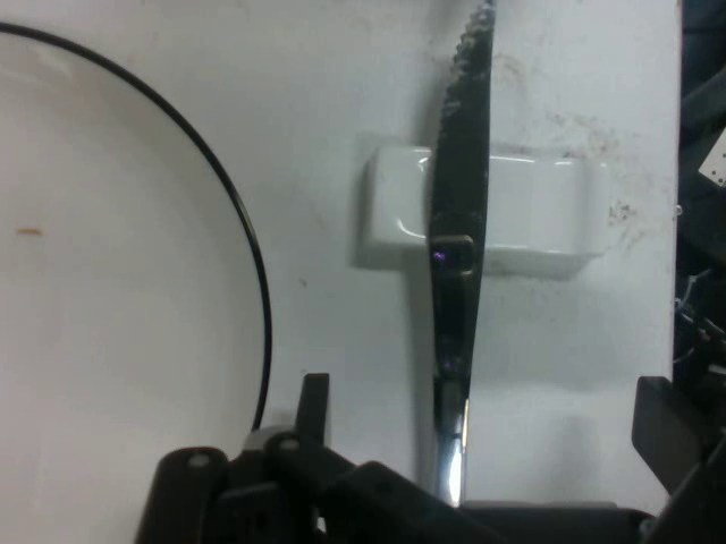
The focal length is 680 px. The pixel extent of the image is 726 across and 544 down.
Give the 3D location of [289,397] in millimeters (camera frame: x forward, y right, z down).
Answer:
(217, -23, 40)

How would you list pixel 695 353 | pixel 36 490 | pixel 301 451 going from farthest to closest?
pixel 695 353
pixel 36 490
pixel 301 451

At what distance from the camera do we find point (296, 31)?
0.752ft

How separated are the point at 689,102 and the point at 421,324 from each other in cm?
52.9

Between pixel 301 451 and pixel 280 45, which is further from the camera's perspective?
pixel 280 45

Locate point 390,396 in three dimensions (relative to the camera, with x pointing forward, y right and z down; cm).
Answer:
(21.9, 0.9, 4.0)

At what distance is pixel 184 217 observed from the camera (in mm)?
215

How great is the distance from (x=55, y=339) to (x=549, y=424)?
0.515 feet

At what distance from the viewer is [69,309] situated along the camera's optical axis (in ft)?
0.700

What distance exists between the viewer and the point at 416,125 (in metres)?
0.228

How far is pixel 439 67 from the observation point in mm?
230

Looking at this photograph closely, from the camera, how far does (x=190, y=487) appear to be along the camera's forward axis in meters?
0.112

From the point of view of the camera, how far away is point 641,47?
0.766 ft

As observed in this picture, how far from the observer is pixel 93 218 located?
21.5 cm

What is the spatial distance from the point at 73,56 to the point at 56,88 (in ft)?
0.038

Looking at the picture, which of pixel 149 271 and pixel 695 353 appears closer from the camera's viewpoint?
pixel 149 271

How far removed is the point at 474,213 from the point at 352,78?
6.4 cm

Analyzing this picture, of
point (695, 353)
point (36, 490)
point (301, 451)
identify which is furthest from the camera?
point (695, 353)

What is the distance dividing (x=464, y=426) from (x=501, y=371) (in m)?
0.022

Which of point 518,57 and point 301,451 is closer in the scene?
point 301,451

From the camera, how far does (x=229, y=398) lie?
0.695ft

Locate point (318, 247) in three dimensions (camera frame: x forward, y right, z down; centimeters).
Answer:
(22.2, -1.5, -0.8)

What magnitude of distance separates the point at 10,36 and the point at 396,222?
0.131 m
